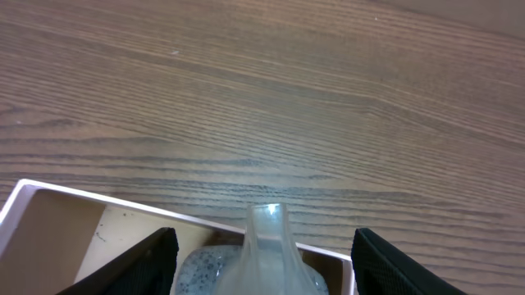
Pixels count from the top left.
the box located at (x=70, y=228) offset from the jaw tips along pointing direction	0.075 m
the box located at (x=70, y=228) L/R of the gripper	Left
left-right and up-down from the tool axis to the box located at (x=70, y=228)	Left 0.136 m, then down 0.061 m
